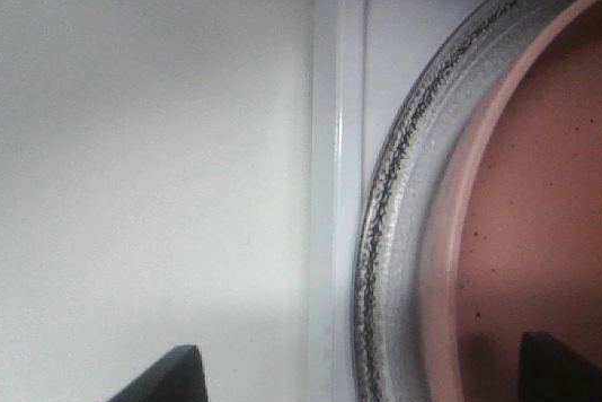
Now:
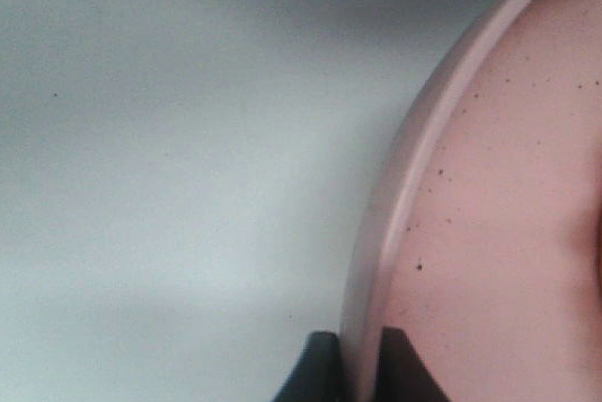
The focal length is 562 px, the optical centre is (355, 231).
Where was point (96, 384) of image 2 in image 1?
out of view
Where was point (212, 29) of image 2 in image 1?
out of view
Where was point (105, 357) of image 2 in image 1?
out of view
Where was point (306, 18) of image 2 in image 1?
[0, 165]
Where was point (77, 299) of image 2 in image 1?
out of view
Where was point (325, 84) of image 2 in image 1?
[30, 238]
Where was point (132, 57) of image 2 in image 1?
out of view
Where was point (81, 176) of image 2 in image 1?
out of view
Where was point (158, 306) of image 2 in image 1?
out of view
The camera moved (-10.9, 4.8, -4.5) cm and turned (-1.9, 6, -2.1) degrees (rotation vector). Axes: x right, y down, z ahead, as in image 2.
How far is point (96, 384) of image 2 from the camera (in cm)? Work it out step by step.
Match in image 1: out of view, so can't triangulate
Depth by eye: about 18.2 cm
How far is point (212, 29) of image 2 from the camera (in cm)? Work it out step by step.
Match in image 1: out of view, so can't triangulate
Depth by eye: about 19.4 cm
